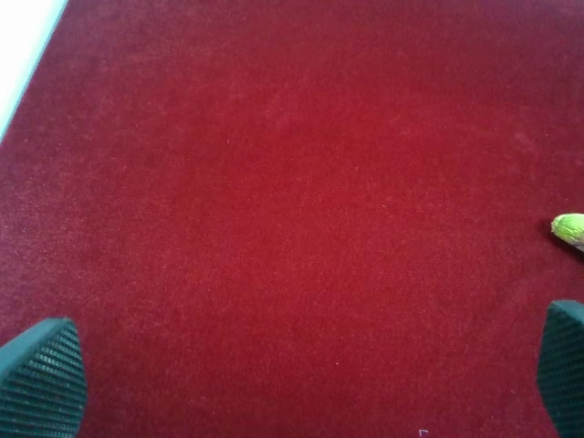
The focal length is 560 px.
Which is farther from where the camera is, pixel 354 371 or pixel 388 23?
pixel 388 23

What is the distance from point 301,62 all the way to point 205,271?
0.765ft

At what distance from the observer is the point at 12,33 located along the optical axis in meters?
0.506

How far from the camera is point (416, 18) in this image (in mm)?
566

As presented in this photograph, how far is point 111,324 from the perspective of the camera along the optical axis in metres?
0.375

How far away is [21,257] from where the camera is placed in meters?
0.399

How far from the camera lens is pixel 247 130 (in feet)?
1.558

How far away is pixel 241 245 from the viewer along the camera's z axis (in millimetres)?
413

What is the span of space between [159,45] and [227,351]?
0.308m

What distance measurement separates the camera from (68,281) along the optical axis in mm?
391

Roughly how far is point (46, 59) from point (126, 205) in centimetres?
18.4

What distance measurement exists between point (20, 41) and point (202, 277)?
0.971 ft

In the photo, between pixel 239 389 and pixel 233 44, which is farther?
pixel 233 44

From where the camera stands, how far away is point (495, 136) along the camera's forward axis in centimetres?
48.4

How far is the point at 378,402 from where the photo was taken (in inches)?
13.99

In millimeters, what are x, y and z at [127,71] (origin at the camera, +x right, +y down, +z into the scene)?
(-151, -134, 505)

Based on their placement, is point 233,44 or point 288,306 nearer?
point 288,306

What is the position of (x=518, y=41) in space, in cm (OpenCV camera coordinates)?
(22.1, -17.7, 55.5)

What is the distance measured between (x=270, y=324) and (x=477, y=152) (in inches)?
9.18

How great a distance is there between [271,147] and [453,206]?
156 millimetres

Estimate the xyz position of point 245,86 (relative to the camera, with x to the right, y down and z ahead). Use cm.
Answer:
(-4.5, -12.1, 50.3)
